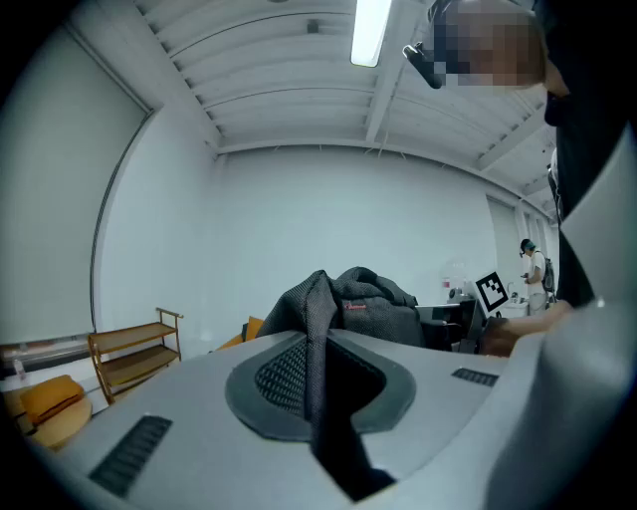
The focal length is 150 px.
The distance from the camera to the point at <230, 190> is 4.6 feet.
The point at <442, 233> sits 4.4 feet from the camera.
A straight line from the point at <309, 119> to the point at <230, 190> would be 3.6 feet long.
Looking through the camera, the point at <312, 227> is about 4.5 feet away.
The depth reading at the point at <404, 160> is 4.7 feet.
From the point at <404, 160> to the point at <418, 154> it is 0.6 feet.
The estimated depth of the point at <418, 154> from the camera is 4.3 feet.
